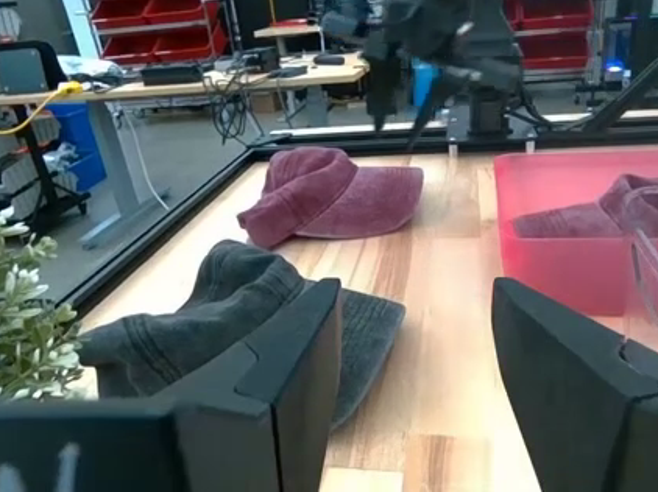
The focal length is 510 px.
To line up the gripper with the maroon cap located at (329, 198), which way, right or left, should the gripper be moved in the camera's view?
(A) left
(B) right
A
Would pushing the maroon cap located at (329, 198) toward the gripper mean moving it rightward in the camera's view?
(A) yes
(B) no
A
